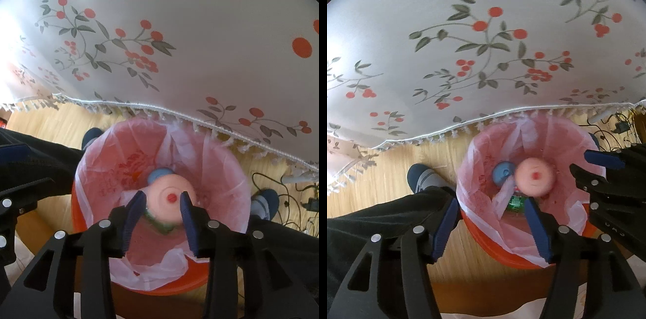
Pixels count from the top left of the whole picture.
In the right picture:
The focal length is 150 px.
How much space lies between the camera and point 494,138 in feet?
0.905

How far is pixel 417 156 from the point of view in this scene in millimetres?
543

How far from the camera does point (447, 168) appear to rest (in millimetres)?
537

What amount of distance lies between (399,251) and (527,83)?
0.176 meters

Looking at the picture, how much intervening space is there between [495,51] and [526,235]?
0.316 meters

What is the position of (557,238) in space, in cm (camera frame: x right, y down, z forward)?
(3.9, 4.3, 6.8)

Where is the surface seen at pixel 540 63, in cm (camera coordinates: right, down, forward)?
(4.6, -8.4, 10.7)

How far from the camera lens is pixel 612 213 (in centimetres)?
7.8

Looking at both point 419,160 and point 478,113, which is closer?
point 478,113

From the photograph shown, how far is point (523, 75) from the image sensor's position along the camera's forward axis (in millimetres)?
125

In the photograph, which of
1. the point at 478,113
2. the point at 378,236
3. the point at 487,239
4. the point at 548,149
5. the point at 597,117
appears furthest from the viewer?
the point at 597,117

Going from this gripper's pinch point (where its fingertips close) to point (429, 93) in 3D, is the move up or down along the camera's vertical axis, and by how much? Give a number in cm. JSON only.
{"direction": "up", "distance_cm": 10.2}

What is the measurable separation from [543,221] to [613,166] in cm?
11.9

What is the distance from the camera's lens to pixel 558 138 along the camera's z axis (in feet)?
0.982

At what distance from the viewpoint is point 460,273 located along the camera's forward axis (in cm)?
46.9

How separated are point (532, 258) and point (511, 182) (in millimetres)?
238

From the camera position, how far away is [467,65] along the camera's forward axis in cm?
10.4

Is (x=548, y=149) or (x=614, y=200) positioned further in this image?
(x=548, y=149)

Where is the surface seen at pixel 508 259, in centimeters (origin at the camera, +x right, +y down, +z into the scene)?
(3.9, 18.1, 22.9)

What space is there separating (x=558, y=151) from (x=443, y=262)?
56.6cm

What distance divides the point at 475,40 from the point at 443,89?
0.062 metres

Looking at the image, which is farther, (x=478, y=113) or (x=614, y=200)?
(x=478, y=113)

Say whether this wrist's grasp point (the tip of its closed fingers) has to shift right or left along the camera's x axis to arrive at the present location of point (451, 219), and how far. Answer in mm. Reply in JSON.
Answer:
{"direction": "left", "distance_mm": 28}

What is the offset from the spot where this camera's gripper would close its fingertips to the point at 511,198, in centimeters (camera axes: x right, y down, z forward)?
(7.2, 7.9, 31.0)

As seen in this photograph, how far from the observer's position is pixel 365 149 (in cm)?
32.9

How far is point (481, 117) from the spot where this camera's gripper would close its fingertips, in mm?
125

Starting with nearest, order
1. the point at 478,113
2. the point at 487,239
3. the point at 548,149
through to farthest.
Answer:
the point at 478,113 → the point at 487,239 → the point at 548,149
